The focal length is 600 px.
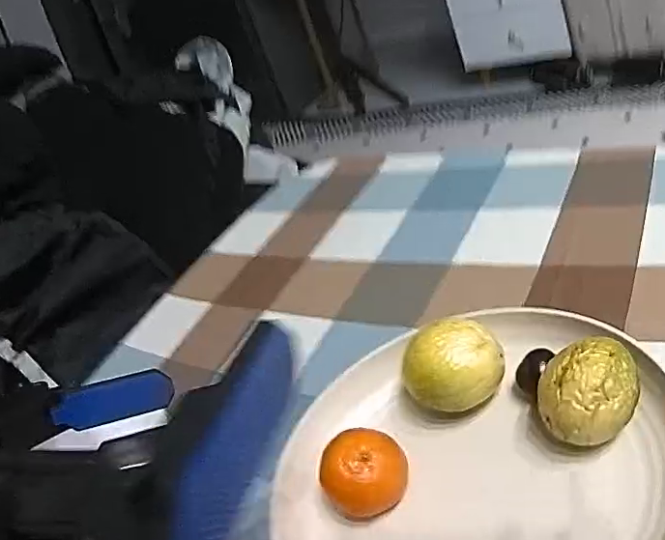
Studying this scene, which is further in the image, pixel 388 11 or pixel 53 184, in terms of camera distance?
pixel 388 11

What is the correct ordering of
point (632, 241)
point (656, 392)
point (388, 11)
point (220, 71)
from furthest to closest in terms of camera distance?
point (388, 11) > point (220, 71) > point (632, 241) > point (656, 392)

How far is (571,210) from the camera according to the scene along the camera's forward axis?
402 millimetres

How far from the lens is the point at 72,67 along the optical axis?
271.3 centimetres

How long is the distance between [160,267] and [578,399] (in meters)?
0.56

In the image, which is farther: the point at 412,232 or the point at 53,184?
the point at 53,184

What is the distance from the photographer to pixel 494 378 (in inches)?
11.04

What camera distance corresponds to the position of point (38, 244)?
0.66 metres

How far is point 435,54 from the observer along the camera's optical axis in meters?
2.10

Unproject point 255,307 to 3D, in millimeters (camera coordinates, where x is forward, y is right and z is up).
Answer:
(467, -61, -30)

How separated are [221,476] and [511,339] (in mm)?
240

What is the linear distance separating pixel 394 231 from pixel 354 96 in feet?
5.80

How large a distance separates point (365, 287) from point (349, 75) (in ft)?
6.41

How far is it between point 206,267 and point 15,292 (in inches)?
11.92

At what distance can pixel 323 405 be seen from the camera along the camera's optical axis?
31.8 centimetres

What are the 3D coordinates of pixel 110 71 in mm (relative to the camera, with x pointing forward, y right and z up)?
(2596, -1106, 883)

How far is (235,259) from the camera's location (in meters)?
0.54

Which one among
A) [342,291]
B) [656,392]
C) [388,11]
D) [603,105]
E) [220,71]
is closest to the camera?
[656,392]

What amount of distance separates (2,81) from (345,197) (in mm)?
574

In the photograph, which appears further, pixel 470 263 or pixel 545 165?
pixel 545 165

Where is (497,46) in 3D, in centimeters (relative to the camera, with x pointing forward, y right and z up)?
(162.0, 47.4, 66.1)

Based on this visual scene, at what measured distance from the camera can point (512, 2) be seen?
59.06 inches

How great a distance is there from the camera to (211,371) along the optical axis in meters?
0.42
